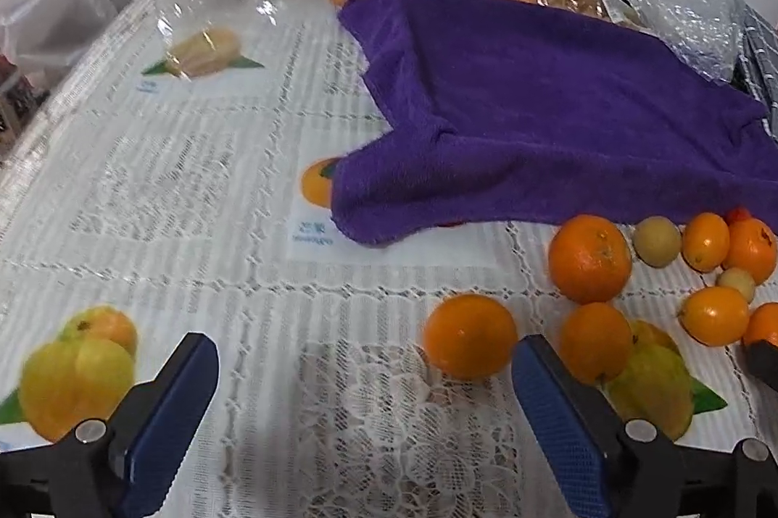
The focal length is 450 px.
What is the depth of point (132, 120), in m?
0.25
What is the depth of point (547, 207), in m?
0.21
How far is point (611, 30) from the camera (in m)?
0.34
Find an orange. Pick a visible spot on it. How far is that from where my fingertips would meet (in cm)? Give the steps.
Where the fingertips would meet: pixel (364, 338), depth: about 13.1 cm
Orange: pixel (470, 337), depth: about 14.9 cm
Forward = object depth - fingertip depth = 14.9 - 13.1 = 1.8 cm
Right of the fingertips: about 3.7 cm
Down from the fingertips: about 0.5 cm
Total distance = sqrt(forward^2 + right^2 + down^2) = sqrt(1.8^2 + 3.7^2 + 0.5^2) = 4.1 cm
